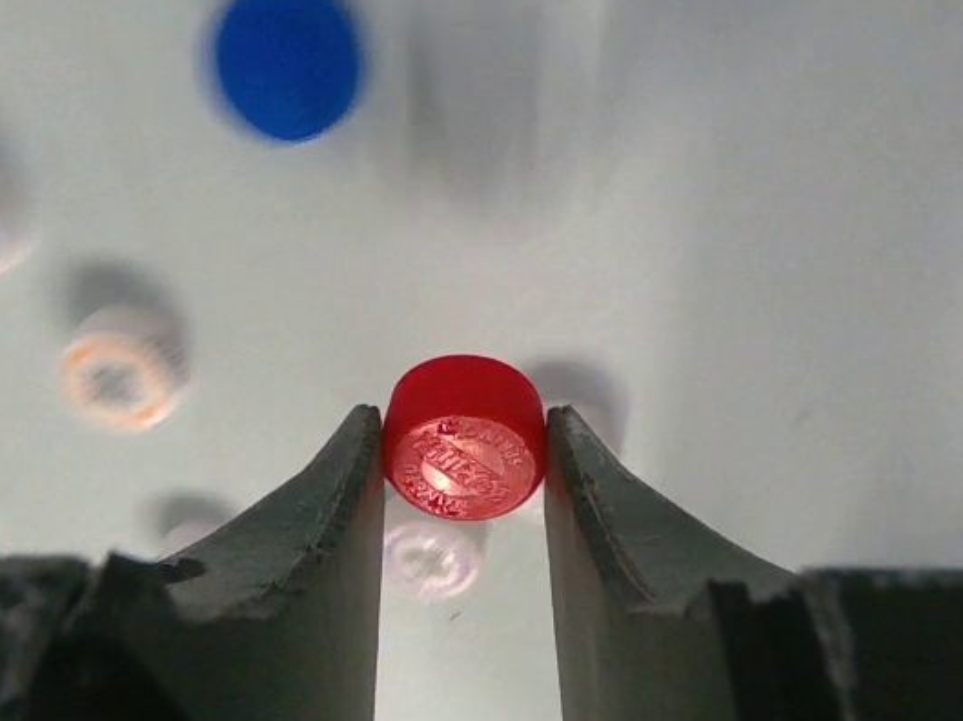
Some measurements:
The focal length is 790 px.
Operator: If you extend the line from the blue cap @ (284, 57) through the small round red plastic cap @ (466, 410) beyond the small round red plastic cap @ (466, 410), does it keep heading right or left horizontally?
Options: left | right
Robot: right
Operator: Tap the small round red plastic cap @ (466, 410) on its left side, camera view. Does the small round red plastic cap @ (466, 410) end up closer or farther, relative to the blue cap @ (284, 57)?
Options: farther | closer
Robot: farther
